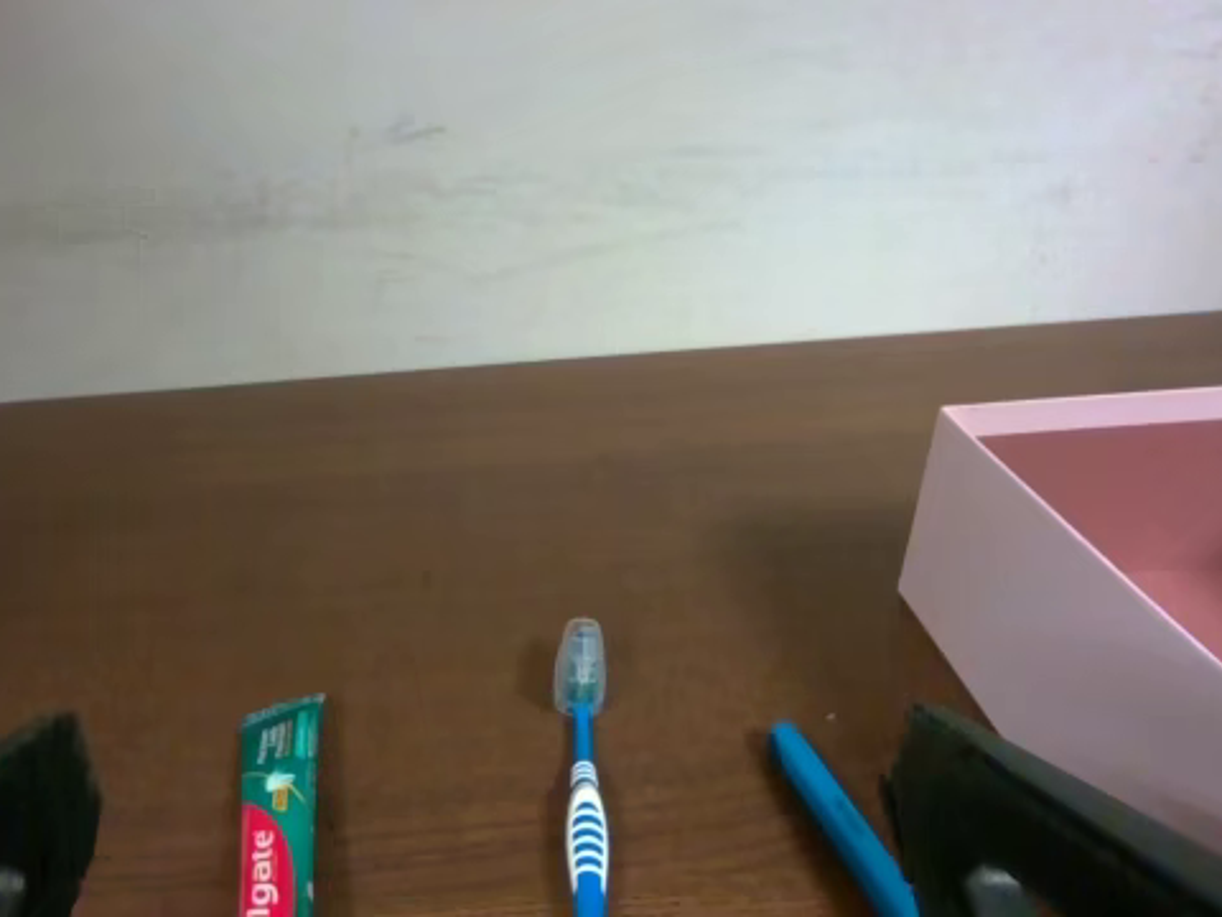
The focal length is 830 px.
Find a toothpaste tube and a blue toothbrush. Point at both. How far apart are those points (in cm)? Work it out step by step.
Toothpaste tube: at (283, 727), depth ≈ 31.1 cm
Blue toothbrush: at (579, 671), depth ≈ 31.9 cm
Offset in the image plane ≈ 11.4 cm
Depth offset = 31.9 − 31.1 = 0.8 cm
Distance = √(offset in the image plane² + depth offset²) = √(11.4² + 0.8²) = 11.4 cm
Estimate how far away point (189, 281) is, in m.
0.597
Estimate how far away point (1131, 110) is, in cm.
55.8
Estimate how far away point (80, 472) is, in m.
0.522
